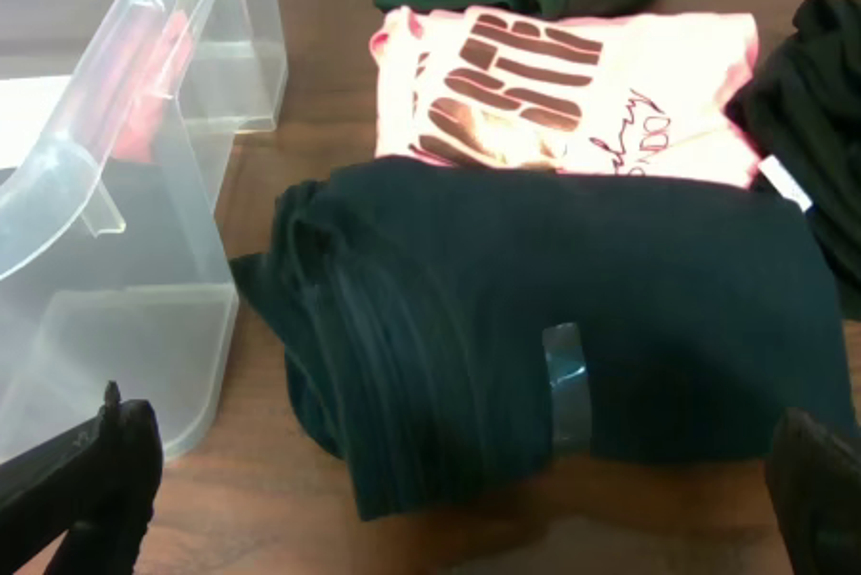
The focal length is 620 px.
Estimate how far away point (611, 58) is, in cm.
29.1
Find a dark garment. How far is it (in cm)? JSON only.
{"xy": [432, 260], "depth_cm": 21.5}
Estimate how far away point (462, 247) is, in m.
0.22
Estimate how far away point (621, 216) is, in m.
0.22
